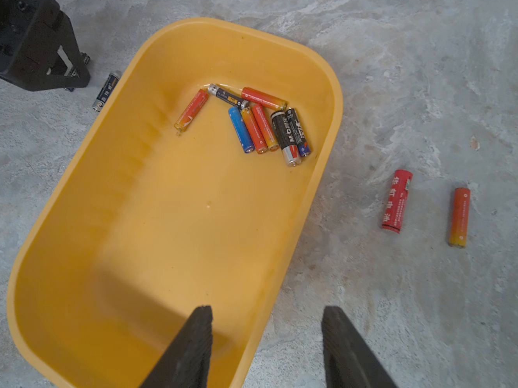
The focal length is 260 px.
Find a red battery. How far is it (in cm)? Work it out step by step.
Location: (401, 180)
Endpoints: (390, 230), (403, 170)
Size in the image = sqrt((403 - 390)^2 + (230 - 170)^2) = 61 px
Physical size ≈ 4.7 cm
Depth = focal length * physical size / size in the image = 260 * 4.7 / 61 = 20.0 cm
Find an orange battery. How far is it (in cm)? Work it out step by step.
Location: (461, 205)
Endpoints: (457, 246), (463, 187)
Size in the image = sqrt((463 - 457)^2 + (246 - 187)^2) = 59 px
Physical size ≈ 4.3 cm
Depth = focal length * physical size / size in the image = 260 * 4.3 / 59 = 18.9 cm
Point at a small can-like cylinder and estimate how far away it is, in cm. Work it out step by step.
Location: (234, 113)
Endpoints: (232, 107), (250, 152)
Size in the image = sqrt((250 - 232)^2 + (152 - 107)^2) = 48 px
Physical size ≈ 4.5 cm
Depth = focal length * physical size / size in the image = 260 * 4.5 / 48 = 24.4 cm
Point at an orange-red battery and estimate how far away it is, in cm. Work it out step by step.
Location: (258, 110)
Endpoints: (255, 104), (275, 150)
Size in the image = sqrt((275 - 255)^2 + (150 - 104)^2) = 50 px
Physical size ≈ 4.6 cm
Depth = focal length * physical size / size in the image = 260 * 4.6 / 50 = 23.9 cm
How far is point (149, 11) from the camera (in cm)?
31.7
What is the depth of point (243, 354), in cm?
14.4
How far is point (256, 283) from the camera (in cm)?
21.4
